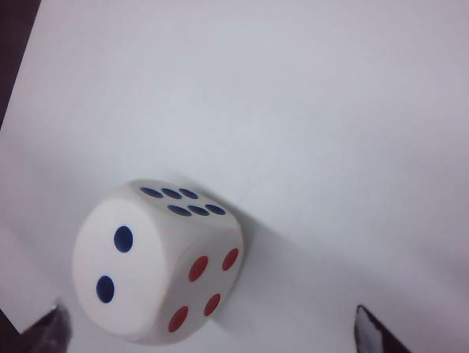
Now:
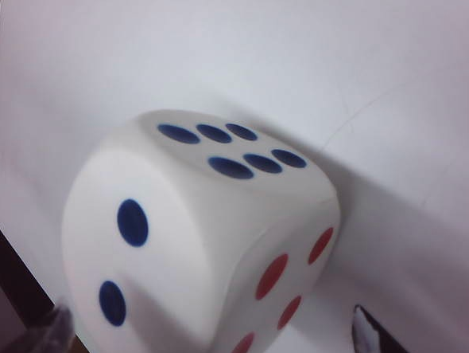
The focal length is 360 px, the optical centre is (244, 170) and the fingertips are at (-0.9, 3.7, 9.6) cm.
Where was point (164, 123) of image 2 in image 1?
[144, 186]
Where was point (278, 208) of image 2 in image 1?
[203, 230]
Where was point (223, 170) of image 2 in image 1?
[175, 211]
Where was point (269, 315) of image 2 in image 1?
[197, 298]
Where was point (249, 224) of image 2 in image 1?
[187, 237]
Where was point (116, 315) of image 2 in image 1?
[107, 295]
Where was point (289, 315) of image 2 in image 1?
[212, 307]
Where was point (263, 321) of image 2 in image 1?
[194, 300]
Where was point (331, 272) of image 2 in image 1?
[241, 285]
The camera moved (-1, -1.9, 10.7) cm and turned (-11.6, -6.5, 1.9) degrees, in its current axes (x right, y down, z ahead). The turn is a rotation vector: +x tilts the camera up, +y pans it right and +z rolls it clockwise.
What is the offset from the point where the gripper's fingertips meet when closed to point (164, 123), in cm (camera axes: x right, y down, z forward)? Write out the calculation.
Same point in image 1: (144, 186)
Lens distortion: small
With the camera's turn undone = (144, 186) rotated by (11.6, 6.5, -1.9) degrees = (185, 116)
Parallax in x = 185 − 164 = 21 px
Pixels from centre = 185 − 244 = -59 px
Depth = (focal length × move right − pixels from centre × move ahead) ÷ parallax = (360 × (-1) − (-59) × 10.7) ÷ 21 = (-360 − (-631.3)) ÷ 21 = 271.3 ÷ 21 = 12.9 cm
Right of the camera = (x − centre x) × depth ÷ focal length = (164 − 244) × 12.9 ÷ 360 = -2.9 cm
Down from the camera = (y − centre y) × depth ÷ focal length = (123 − 170) × 12.9 ÷ 360 = -1.7 cm
Offset = (right, down, depth) − fingertips = (-2.9, -1.7, 12.9) − (-0.9, 3.7, 9.6) = (-2.0, -5.4, 3.3) cm
Between the fingers? no
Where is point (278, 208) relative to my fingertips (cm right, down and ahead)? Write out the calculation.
Same point in image 1: (203, 230)
Lens distortion: small
With the camera's turn undone = (203, 230) rotated by (11.6, 6.5, -1.9) degrees = (245, 157)
Parallax in y = 157 − 208 = -51 px
Pixels from centre = 157 − 170 = -13 px
Depth = (focal length × move down − pixels from centre × move ahead) ÷ parallax = (360 × (-1.9) − (-13) × 10.7) ÷ (-51) = (-684 − (-139.1)) ÷ (-51) = -544.9 ÷ (-51) = 10.7 cm
Right of the camera = (x − centre x) × depth ÷ focal length = (278 − 244) × 10.7 ÷ 360 = 1.0 cm
Down from the camera = (y − centre y) × depth ÷ focal length = (208 − 170) × 10.7 ÷ 360 = 1.1 cm
Offset = (right, down, depth) − fingertips = (1.0, 1.1, 10.7) − (-0.9, 3.7, 9.6) = (1.9, -2.6, 1.1) cm
Between the fingers? no
